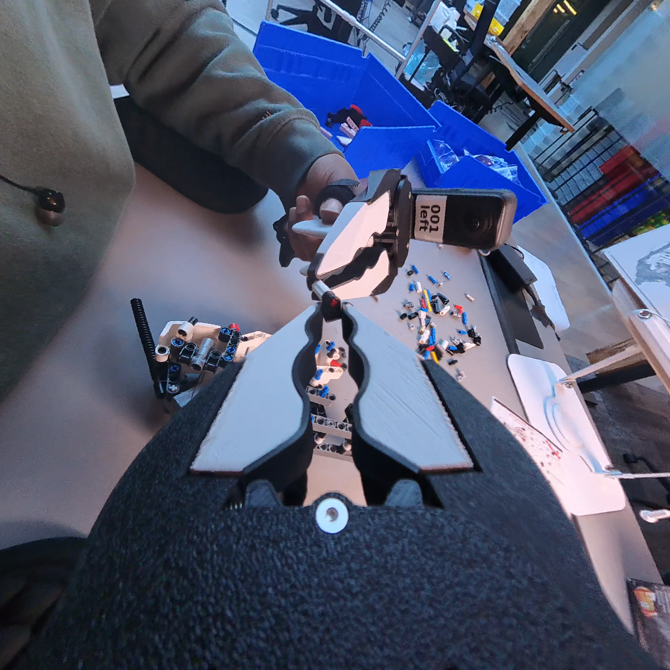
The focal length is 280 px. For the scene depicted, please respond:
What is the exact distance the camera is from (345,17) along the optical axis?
6.686 ft

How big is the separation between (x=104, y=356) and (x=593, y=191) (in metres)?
5.899

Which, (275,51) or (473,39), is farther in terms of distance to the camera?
(473,39)

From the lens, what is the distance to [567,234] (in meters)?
3.787

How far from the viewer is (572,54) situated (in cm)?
457.8

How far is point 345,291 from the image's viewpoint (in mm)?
177

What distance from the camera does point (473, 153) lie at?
745 millimetres

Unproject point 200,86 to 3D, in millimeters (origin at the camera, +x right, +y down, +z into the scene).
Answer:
(-131, -243, 275)

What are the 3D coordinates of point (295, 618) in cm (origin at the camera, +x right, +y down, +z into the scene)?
(-0.6, 4.1, 4.0)

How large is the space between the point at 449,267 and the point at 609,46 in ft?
21.873

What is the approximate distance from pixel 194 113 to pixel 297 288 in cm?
20.4

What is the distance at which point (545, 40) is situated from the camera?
4.595m

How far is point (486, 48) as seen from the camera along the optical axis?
9.401 feet

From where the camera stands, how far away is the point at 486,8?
2.438 meters

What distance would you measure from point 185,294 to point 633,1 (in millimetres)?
7290

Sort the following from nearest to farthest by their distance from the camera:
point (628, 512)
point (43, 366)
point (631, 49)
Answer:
point (43, 366), point (628, 512), point (631, 49)

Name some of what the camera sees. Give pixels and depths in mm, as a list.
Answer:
- red pin [330,304]: 138 mm
- tabletop [203,275]: 283 mm

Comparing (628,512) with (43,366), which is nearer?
(43,366)
